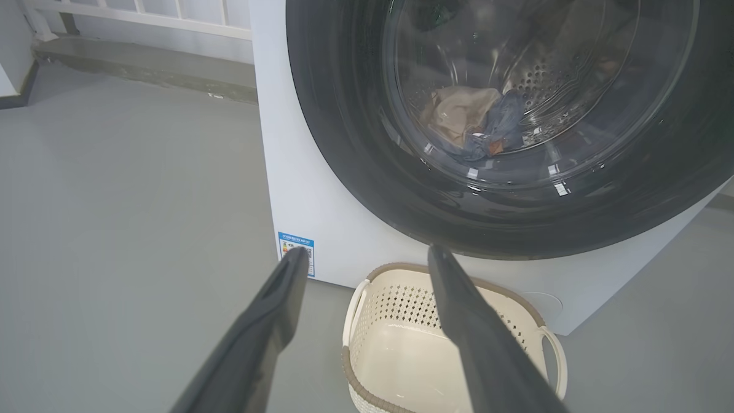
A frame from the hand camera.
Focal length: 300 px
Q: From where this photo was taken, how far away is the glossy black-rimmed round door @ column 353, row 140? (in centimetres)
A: 34.4 cm.
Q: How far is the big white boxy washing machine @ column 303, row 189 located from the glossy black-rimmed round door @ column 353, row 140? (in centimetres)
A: Somewhere around 13.2 cm.
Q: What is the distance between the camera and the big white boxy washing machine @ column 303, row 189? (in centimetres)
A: 43.9 cm or so.
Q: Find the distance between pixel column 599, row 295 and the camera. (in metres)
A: That's 0.458 m.
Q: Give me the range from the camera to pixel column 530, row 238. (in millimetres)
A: Roughly 356 mm.
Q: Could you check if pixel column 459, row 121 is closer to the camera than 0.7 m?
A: Yes.
